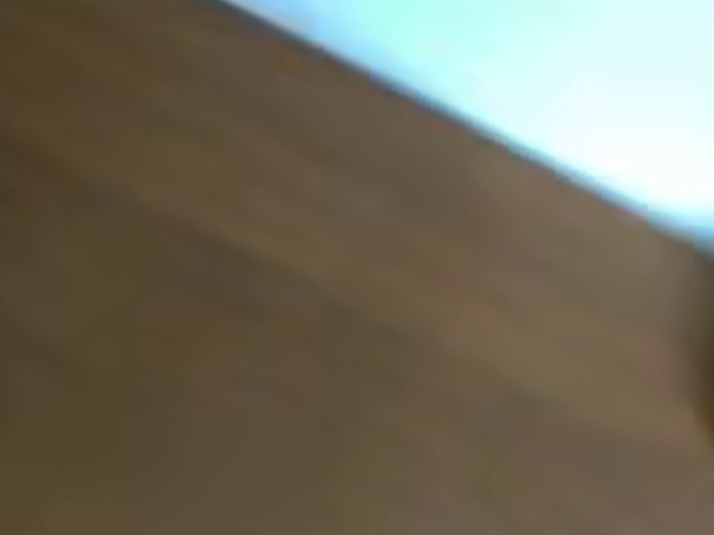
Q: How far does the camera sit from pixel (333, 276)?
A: 56.9 cm
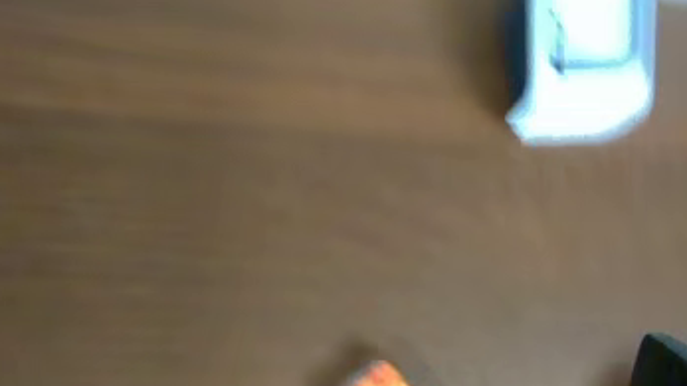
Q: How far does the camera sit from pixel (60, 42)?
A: 44.8 cm
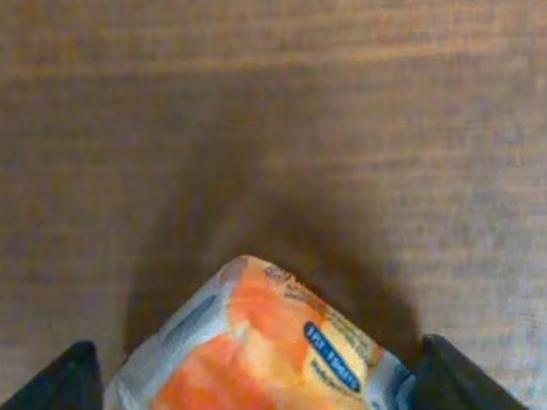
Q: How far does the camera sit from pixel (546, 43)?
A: 9.3 cm
